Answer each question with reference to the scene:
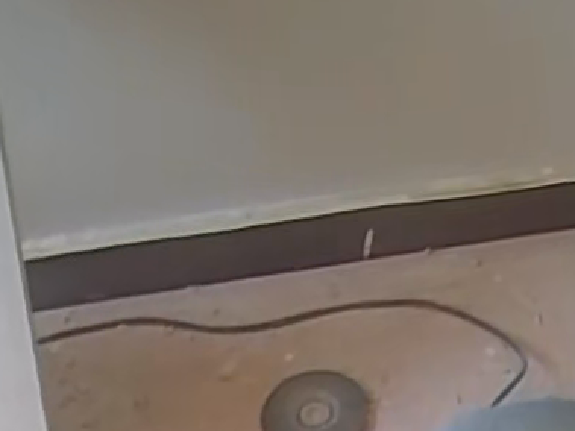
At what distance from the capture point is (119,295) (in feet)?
3.479

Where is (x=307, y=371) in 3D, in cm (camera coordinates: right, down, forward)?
(2.0, 15.5, 95.9)

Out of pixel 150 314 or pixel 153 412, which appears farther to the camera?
pixel 150 314

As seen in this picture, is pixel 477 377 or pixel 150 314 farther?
pixel 150 314

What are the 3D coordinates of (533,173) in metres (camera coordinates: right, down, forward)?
(0.263, -0.045, 1.016)

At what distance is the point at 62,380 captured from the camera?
39.55 inches

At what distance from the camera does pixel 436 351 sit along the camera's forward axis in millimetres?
955

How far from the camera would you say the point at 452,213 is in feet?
3.328

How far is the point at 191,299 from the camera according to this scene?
103.8 cm

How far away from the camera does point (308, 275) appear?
1049 millimetres

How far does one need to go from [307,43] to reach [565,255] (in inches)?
14.26

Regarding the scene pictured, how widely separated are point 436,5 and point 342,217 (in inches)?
9.22

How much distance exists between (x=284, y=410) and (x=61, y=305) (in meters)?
0.289

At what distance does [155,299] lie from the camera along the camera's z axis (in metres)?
1.048

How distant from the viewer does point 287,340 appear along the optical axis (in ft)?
3.246

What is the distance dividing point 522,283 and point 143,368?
40.3 centimetres

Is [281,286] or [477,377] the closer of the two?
[477,377]

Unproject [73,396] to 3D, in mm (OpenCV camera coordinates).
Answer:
(-213, 181, 980)

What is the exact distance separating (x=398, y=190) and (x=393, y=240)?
0.204 ft

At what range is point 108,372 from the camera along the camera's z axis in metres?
0.988

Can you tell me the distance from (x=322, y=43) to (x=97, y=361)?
1.347 ft
